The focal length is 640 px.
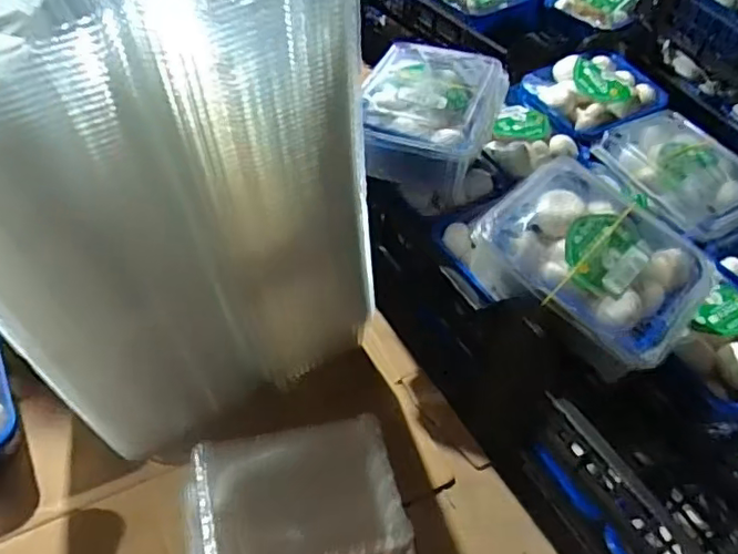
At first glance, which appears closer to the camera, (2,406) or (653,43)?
(2,406)

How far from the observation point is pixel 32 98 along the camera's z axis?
12.56 inches

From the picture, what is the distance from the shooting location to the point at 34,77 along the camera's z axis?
31.6cm

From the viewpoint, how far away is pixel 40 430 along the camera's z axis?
59.8 cm

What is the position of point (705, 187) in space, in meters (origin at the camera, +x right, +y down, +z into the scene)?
(0.347, -0.092, 0.663)

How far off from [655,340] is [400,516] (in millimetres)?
239

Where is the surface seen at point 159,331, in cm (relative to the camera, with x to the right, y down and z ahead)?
(-16.2, 4.2, 49.7)

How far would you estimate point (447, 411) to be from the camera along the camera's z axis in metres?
0.66

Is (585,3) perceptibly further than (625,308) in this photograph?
Yes

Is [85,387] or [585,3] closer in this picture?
[85,387]

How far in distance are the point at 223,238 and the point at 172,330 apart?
0.11 metres

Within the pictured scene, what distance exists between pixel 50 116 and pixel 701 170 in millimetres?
616

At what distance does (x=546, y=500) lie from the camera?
23.02 inches

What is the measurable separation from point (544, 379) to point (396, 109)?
10.48 inches

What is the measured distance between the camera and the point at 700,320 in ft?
1.81

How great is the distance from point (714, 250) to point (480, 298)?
26.1 cm

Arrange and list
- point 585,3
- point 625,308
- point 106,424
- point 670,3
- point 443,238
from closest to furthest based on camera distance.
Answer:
point 625,308 → point 106,424 → point 443,238 → point 670,3 → point 585,3

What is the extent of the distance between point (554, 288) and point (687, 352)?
0.17 meters

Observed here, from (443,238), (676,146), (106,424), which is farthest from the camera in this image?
(676,146)

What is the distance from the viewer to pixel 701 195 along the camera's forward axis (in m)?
0.66

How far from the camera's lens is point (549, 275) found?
1.608 ft

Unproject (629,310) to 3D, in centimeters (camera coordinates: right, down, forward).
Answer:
(19.6, 2.5, 48.3)

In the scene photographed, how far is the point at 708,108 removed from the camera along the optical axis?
80.0 centimetres
